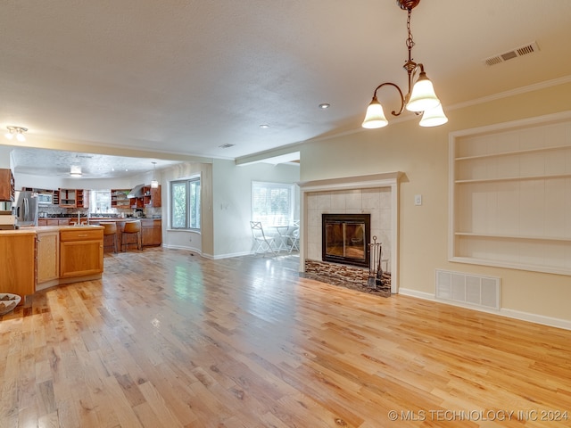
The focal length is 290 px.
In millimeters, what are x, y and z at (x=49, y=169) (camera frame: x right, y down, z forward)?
(-7089, -1327, 8602)

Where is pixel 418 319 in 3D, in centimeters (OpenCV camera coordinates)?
(140, 111, 300)

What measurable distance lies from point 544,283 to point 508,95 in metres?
1.98

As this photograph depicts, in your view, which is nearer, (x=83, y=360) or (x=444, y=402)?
(x=444, y=402)

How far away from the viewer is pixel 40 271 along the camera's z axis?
13.4 ft

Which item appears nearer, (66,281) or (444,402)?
(444,402)

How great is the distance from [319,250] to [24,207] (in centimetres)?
511

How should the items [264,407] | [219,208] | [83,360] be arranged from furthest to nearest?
[219,208] → [83,360] → [264,407]

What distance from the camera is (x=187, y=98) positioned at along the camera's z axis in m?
3.17

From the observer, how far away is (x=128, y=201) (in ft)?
35.4

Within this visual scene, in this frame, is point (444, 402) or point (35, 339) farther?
point (35, 339)

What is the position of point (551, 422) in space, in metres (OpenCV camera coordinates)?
(1.46, 1.14, 1.57)

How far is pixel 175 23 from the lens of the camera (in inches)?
74.7

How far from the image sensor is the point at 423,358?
2209mm

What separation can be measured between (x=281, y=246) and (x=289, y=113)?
4.81m

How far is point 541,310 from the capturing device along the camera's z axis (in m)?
2.88

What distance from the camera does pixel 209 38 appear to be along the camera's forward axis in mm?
2068

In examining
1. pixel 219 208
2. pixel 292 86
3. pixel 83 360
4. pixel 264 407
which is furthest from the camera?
pixel 219 208

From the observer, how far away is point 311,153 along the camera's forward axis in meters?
5.10

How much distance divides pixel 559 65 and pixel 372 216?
8.04 ft

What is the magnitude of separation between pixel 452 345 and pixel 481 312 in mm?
1092

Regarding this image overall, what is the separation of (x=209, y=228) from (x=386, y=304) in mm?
4560

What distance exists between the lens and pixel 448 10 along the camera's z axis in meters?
1.79
